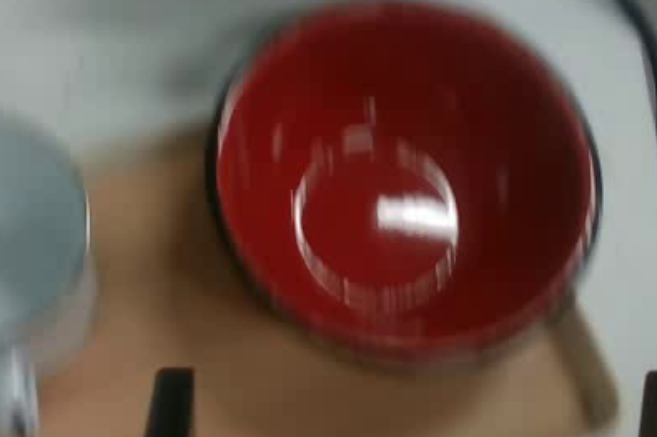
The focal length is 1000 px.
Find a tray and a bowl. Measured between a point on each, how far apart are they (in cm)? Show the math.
Tray: pixel (212, 399), depth ≈ 42.5 cm
Bowl: pixel (401, 173), depth ≈ 45.6 cm
Offset in the image plane ≈ 12.9 cm
Depth offset = 45.6 − 42.5 = 3.1 cm
Distance = √(offset in the image plane² + depth offset²) = √(12.9² + 3.1²) = 13.3 cm
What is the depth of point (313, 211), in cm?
44.9
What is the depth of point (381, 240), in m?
0.445
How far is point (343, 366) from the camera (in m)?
0.433
